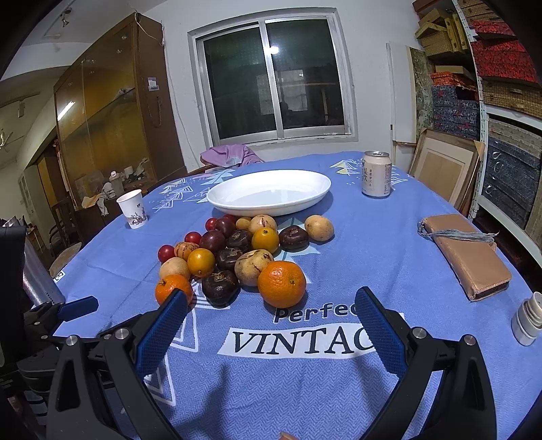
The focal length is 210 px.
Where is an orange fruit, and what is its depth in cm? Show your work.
Position in the image: (281, 281)
Endpoints: (257, 284), (306, 284)
Span in the image = 306 − 257 = 49 px
Physical span ≈ 4.6 cm
Distance = focal length × physical span / span in the image = 210 × 4.6 / 49 = 19.7 cm
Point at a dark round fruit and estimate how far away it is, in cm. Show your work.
Position in the image: (292, 237)
Endpoints: (279, 242), (308, 234)
Span in the image = √((308 − 279)² + (242 − 234)²) = 30 px
Physical span ≈ 4.1 cm
Distance = focal length × physical span / span in the image = 210 × 4.1 / 30 = 28.7 cm
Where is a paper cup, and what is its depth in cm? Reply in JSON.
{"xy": [130, 202], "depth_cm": 41.6}
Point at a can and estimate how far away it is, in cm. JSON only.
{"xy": [377, 162], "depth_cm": 35.6}
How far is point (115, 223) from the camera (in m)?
0.486
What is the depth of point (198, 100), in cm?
132.8
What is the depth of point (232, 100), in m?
1.442
